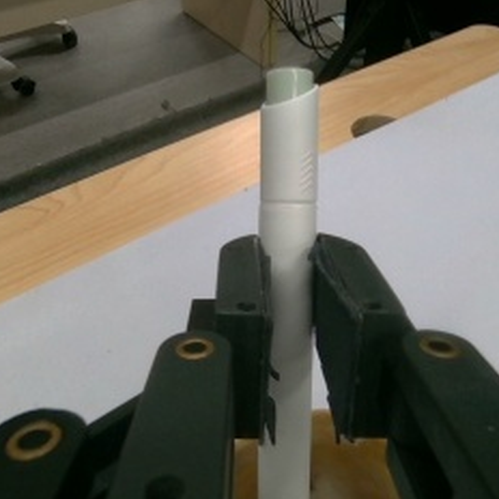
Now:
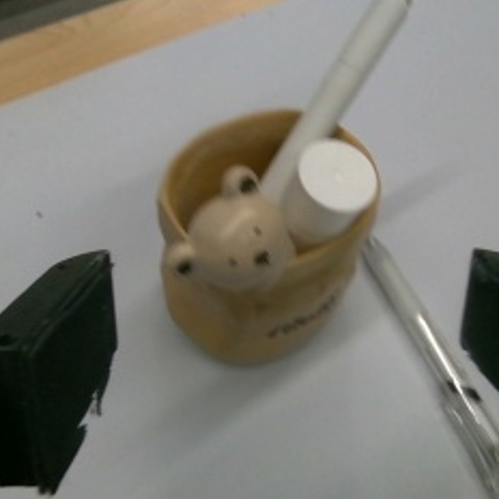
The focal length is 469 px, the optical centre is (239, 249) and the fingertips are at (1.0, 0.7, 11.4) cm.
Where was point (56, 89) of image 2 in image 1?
[38, 291]
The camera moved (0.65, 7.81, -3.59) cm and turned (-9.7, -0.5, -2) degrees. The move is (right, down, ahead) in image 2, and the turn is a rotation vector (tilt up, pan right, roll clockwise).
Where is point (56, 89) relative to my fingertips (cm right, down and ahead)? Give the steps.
In image 1: (38, 291)
Lens distortion: small
With the camera's turn undone = (38, 291) rotated by (9.7, 0.5, 2) degrees = (43, 204)
Shift in y = 204 - 89 = 115 px
Pixels from centre = 204 - 249 = -45 px
Depth = (focal length * move down - pixels from centre * move ahead) / shift = (469 * 7.81 - (-45) * (-3.59)) / 115 = (3662.89 - 161.55) / 115 = 3501.34 / 115 = 30.4 cm
Right of the camera = (x - centre x) * depth / focal length = (56 - 239) * 30.4 / 469 = -11.9 cm
Down from the camera = (y - centre y) * depth / focal length = (89 - 249) * 30.4 / 469 = -10.4 cm
From the fingertips = (right, down, depth) - fingertips = (-11.9, -10.4, 30.4) - (1.0, 0.7, 11.4) = (-12.9, -11.1, 19.0) cm
Between the fingers? no
